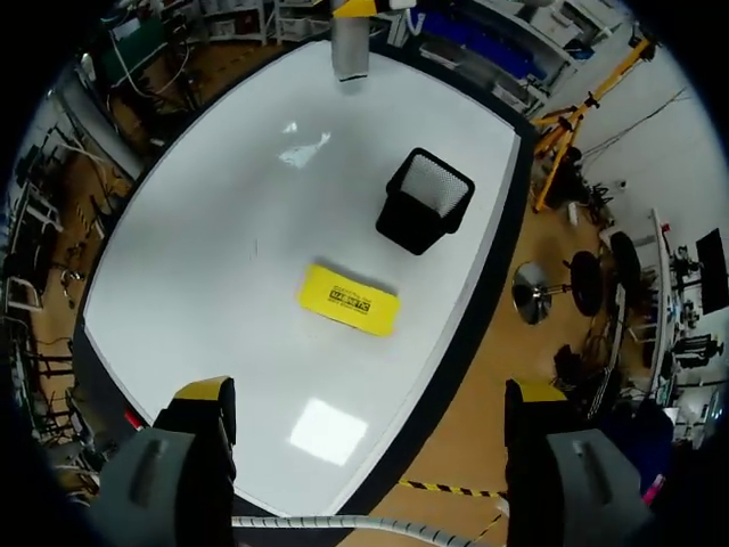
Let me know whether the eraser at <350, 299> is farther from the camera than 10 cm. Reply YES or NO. YES.
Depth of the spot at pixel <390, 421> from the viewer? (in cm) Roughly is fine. Approximately 27 cm.
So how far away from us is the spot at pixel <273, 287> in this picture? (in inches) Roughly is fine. 11 in or so.
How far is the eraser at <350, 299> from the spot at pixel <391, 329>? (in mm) approx 57 mm
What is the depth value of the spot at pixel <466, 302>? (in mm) 309 mm, roughly.
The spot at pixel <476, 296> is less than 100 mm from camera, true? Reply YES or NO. NO.
